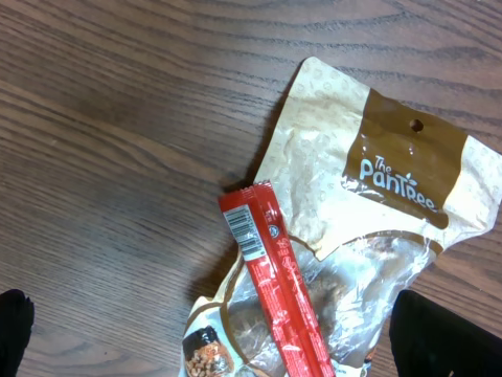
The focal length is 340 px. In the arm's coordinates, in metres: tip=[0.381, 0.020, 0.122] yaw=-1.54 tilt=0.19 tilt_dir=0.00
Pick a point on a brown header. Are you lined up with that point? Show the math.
Brown header: at (405, 153)
Spot straight below the gripper: (203, 190)
Error right in the picture ≈ 0.116 m
Error up in the picture ≈ 0.028 m
Picture right, in the arm's axes = (cos(yaw), sin(yaw)) = (cos(-1.54), sin(-1.54)) = (0.031, -1.000)
Picture up, in the arm's axes = (-sin(yaw), cos(yaw)) = (1.000, 0.031)
Move = error right × picture right + error up × picture up = 0.116 × (0.031, -1.000) + 0.028 × (1.000, 0.031) = (0.032, -0.115) m
Goal = tip + move = (0.381, 0.020) + (0.032, -0.115) = (0.413, -0.095) m
Length of the move = √(0.032² + (-0.115)²) = 0.119 m
Lined up (within 0.02 m)? 0.119 ≥ 0.02, so no
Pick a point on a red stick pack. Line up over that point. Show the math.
Red stick pack: at (249, 205)
Spot straight below the gripper: (203, 190)
Error right in the picture ≈ 0.027 m
Error up in the picture ≈ -0.004 m
Picture right, in the arm's axes = (cos(yaw), sin(yaw)) = (cos(-1.54), sin(-1.54)) = (0.031, -1.000)
Picture up, in the arm's axes = (-sin(yaw), cos(yaw)) = (1.000, 0.031)
Move = error right × picture right + error up × picture up = 0.027 × (0.031, -1.000) + (-0.004) × (1.000, 0.031) = (-0.003, -0.027) m
Goal = tip + move = (0.381, 0.020) + (-0.003, -0.027) = (0.378, -0.007) m
Length of the move = √((-0.003)² + (-0.027)²) = 0.027 m
Already lined up (within 0.02 m)? 0.027 ≥ 0.02, so no
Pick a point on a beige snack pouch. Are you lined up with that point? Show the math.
Beige snack pouch: at (390, 183)
Spot straight below the gripper: (203, 190)
Error right in the picture ≈ 0.106 m
Error up in the picture ≈ 0.012 m
Picture right, in the arm's axes = (cos(yaw), sin(yaw)) = (cos(-1.54), sin(-1.54)) = (0.031, -1.000)
Picture up, in the arm's axes = (-sin(yaw), cos(yaw)) = (1.000, 0.031)
Move = error right × picture right + error up × picture up = 0.106 × (0.031, -1.000) + 0.012 × (1.000, 0.031) = (0.015, -0.106) m
Goal = tip + move = (0.381, 0.020) + (0.015, -0.106) = (0.396, -0.086) m
Length of the move = √(0.015² + (-0.106)²) = 0.107 m
Lined up (within 0.02 m)? 0.107 ≥ 0.02, so no
